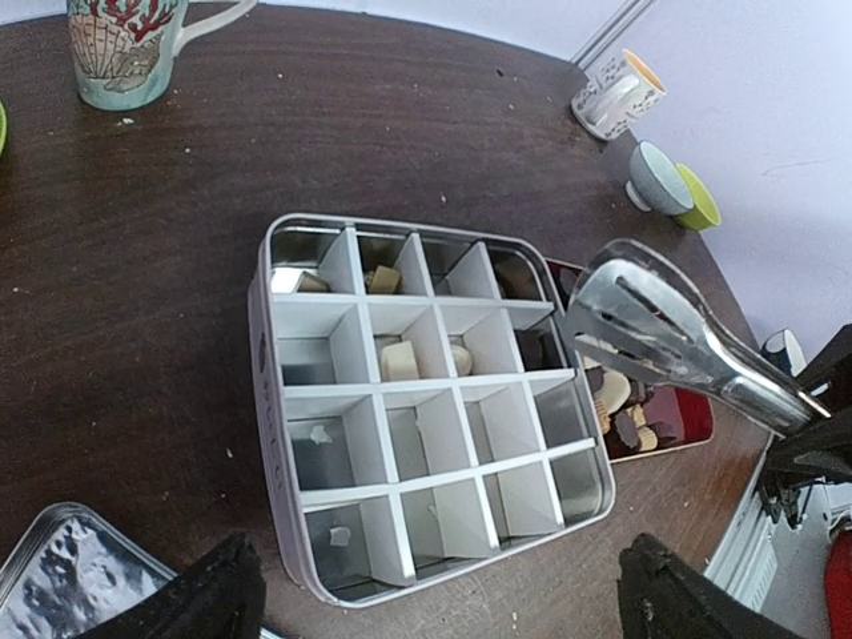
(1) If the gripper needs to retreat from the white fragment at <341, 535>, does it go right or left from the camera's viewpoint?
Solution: right
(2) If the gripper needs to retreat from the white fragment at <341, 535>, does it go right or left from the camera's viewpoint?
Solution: right
